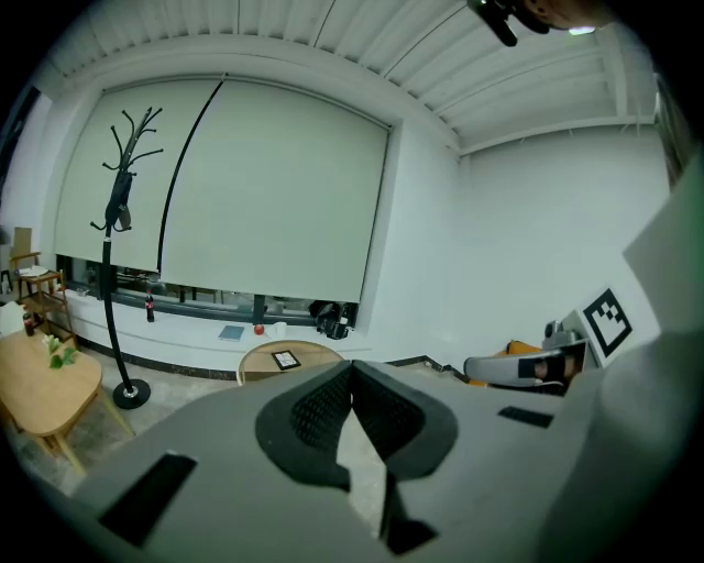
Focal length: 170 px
Between the pale roller blind at (x=265, y=188) and the surface at (x=454, y=156), which is further from where the shot was taken?
the surface at (x=454, y=156)
